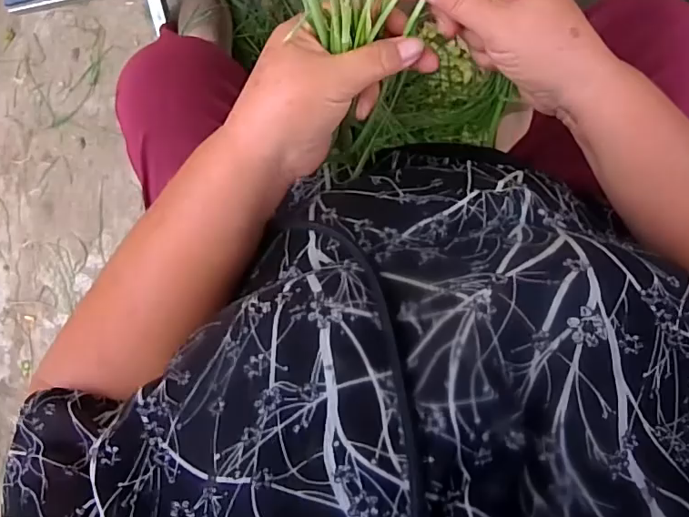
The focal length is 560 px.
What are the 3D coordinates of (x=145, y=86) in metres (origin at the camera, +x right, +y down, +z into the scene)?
(-0.182, -0.152, 0.469)

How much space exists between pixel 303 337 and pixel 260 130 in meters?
0.12

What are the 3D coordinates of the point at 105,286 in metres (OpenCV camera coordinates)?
(-0.138, 0.020, 0.306)

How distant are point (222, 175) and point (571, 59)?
0.636 feet

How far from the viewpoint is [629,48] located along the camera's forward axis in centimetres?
41.1

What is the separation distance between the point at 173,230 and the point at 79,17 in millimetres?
908

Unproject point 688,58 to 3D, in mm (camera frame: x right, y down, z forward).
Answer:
(299, -159, 394)

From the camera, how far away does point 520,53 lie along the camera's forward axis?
0.864ft

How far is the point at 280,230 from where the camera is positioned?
1.139ft

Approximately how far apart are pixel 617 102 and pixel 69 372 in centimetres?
34.3

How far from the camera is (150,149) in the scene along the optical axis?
18.53 inches

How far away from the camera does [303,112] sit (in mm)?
292

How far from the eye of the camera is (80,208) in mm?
1044

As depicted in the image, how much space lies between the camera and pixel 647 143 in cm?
26.0

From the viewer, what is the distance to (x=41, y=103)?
1.02 meters

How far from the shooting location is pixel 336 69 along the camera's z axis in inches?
11.30
